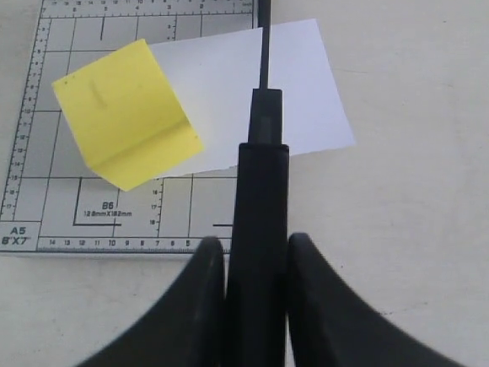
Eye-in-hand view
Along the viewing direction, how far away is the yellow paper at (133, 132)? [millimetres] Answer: About 232mm
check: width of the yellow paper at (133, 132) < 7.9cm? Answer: Yes
